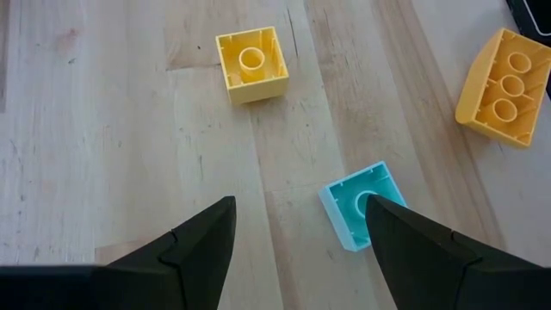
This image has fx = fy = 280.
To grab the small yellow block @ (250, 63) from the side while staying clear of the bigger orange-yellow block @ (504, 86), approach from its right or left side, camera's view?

Left.

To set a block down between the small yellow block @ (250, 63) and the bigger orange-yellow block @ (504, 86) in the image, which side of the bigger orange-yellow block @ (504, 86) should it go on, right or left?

Left.

